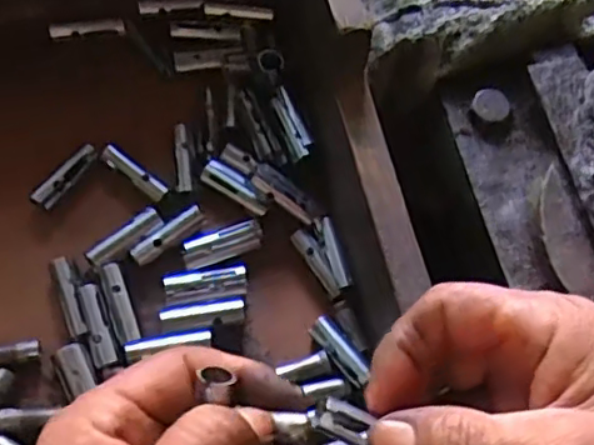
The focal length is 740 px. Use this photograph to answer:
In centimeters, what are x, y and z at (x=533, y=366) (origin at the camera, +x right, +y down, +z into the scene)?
(7.2, 4.4, 22.1)

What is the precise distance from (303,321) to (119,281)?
8.5cm

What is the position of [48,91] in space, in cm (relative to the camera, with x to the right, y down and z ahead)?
(-12.4, -6.5, 37.3)

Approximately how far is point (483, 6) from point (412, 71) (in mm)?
47

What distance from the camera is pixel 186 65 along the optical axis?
1.252 ft

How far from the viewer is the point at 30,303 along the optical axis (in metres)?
0.333

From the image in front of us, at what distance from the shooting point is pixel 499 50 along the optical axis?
1.175 feet

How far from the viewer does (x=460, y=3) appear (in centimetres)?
36.3

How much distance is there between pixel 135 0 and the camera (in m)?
0.390

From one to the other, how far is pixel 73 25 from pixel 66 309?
0.150 metres

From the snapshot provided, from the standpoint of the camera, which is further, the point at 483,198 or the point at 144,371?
the point at 483,198

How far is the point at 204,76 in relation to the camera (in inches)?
15.00

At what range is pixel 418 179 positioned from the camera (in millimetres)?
380

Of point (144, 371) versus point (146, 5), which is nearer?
point (144, 371)

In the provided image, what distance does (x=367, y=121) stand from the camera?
0.331m

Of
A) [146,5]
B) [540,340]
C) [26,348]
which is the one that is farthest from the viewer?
[146,5]

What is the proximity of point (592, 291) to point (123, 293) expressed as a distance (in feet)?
0.676

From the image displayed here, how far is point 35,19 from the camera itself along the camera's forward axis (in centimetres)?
37.8

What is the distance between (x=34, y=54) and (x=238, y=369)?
0.218m

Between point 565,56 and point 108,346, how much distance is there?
255 mm

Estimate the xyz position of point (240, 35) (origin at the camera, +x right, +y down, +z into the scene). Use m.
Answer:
(-0.029, -0.098, 0.388)

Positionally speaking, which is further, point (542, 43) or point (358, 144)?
point (542, 43)

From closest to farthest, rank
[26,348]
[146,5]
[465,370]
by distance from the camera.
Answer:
[465,370], [26,348], [146,5]
